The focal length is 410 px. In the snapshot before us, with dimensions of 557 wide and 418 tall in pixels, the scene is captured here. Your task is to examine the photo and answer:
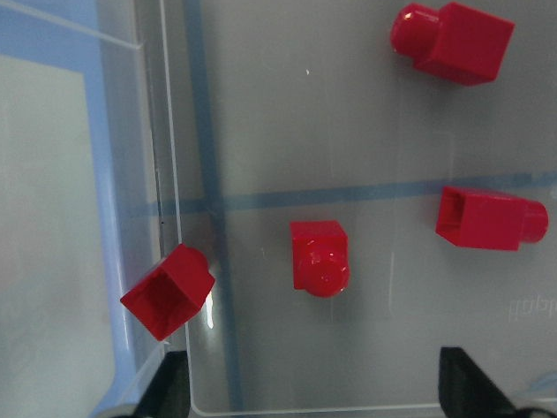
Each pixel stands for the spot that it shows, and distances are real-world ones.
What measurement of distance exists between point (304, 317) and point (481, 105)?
177 mm

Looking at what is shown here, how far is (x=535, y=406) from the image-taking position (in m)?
0.29

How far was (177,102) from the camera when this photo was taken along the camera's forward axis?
0.823 ft

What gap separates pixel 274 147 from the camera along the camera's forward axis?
0.843ft

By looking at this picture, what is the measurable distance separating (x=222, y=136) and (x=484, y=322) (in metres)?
0.22

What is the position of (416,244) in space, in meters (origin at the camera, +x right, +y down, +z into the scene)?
(0.091, 0.023, 0.270)

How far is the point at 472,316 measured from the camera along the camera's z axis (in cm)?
28.0

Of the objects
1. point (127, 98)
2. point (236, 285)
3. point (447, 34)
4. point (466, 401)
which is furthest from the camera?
point (236, 285)

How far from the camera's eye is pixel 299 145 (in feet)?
0.84

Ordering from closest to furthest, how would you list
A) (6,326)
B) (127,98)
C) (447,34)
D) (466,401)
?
(466,401) → (6,326) → (447,34) → (127,98)

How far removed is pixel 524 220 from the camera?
0.23 metres

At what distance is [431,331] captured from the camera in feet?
0.93

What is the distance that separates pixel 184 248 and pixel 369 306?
0.426ft

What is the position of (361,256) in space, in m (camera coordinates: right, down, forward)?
(0.055, 0.032, 0.271)

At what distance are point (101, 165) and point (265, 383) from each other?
0.18 meters

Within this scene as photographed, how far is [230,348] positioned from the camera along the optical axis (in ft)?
0.93

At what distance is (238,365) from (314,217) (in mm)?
117

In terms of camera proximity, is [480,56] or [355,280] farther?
[355,280]

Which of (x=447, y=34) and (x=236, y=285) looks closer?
(x=447, y=34)

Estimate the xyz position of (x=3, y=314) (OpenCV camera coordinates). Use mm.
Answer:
(-108, 41, 161)

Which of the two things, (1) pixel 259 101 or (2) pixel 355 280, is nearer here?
(1) pixel 259 101

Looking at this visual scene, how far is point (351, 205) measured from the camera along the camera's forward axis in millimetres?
265

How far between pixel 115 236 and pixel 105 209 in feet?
0.06
